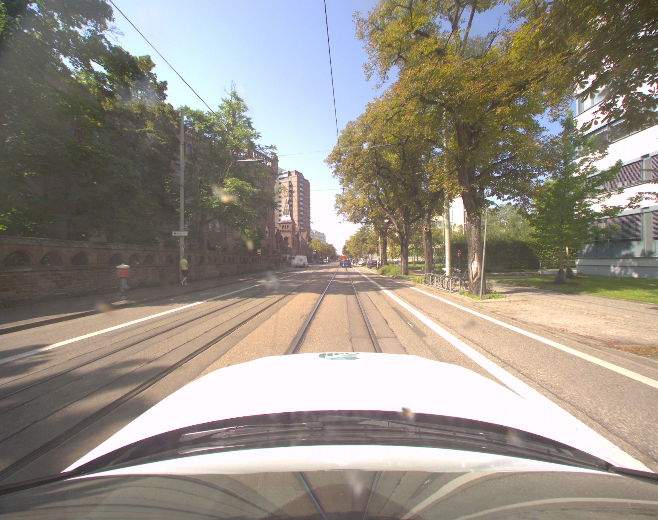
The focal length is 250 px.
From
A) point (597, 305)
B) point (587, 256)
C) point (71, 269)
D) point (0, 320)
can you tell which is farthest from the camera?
point (587, 256)

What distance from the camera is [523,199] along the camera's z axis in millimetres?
10600

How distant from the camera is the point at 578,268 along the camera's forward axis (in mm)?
18187

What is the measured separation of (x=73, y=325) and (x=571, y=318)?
12.5 m

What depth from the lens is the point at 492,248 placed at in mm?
23382

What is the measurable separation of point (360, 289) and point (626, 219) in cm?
1748

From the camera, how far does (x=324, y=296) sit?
10.5 m

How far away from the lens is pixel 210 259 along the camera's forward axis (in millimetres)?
20259

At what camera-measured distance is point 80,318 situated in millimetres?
7501

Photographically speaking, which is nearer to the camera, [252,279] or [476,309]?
[476,309]

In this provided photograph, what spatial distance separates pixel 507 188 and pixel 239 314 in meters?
11.4

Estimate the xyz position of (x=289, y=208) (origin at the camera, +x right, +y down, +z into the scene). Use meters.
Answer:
(-11.32, -14.67, 73.20)

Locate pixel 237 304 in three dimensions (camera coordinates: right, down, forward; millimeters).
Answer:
(-3125, 1510, 8662)

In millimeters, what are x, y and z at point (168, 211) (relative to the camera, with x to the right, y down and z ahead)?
(-14495, -4317, 22996)

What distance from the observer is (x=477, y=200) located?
9.87m

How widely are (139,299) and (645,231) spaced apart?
2654 cm

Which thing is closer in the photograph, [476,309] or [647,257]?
[476,309]

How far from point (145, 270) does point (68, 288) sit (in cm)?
373

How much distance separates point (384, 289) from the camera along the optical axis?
1234 cm

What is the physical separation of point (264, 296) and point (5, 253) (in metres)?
7.93

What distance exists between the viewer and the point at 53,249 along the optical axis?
932 centimetres

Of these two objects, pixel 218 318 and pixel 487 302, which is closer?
pixel 218 318

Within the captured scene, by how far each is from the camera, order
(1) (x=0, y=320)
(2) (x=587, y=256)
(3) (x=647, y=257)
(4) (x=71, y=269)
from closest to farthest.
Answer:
(1) (x=0, y=320) < (4) (x=71, y=269) < (3) (x=647, y=257) < (2) (x=587, y=256)
